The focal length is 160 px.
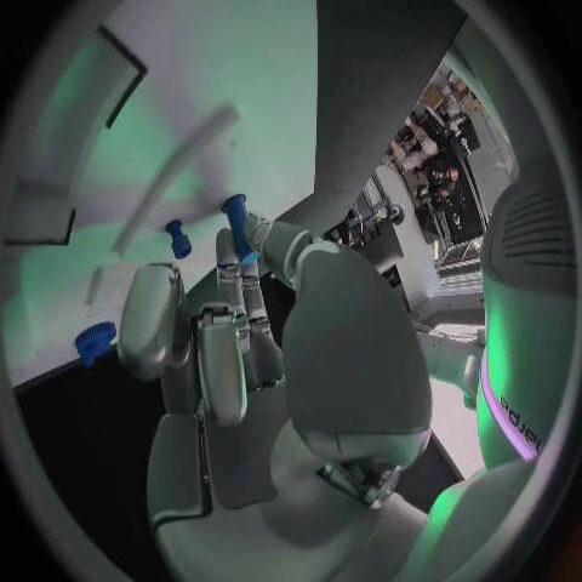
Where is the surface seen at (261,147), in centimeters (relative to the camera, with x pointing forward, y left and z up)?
(9.5, 1.7, 7.9)

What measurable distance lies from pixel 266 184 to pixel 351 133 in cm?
10.2

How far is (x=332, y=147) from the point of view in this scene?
0.143m

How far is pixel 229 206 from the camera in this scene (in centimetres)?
11.5

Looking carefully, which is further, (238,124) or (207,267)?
(207,267)

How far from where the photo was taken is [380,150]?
0.196m

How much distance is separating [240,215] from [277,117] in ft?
0.203

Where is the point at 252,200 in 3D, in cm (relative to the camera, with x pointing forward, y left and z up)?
(14.6, 3.3, 7.0)

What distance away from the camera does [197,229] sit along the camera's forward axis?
12.5 cm

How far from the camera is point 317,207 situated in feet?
0.976

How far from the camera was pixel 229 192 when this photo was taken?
0.113 metres

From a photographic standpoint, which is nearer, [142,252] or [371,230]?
[142,252]

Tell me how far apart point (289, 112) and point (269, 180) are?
0.058 metres

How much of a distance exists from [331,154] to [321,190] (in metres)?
0.082

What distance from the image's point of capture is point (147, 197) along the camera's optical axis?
65 millimetres

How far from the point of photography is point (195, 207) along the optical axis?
0.101 m
